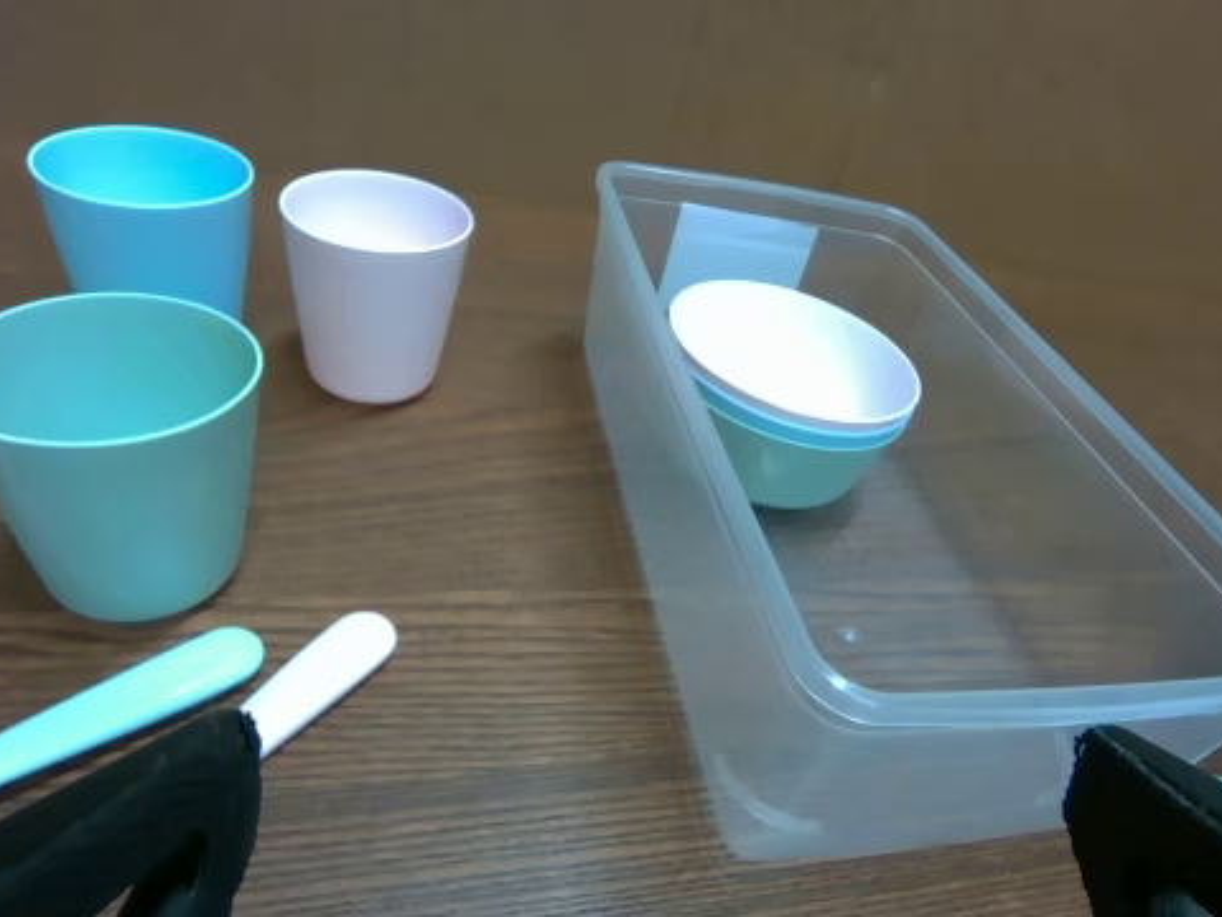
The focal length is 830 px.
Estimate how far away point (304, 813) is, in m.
0.231
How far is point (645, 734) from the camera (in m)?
0.279
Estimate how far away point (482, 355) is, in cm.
42.8
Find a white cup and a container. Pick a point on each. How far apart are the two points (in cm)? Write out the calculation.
White cup: at (375, 225), depth ≈ 37.1 cm
Container: at (1019, 597), depth ≈ 36.3 cm
Gap in the image plane ≈ 33.1 cm
Depth gap = 37.1 − 36.3 = 0.8 cm
Straight-line distance = √(gap in the image plane² + depth gap²) = √(33.1² + 0.8²) = 33.1 cm
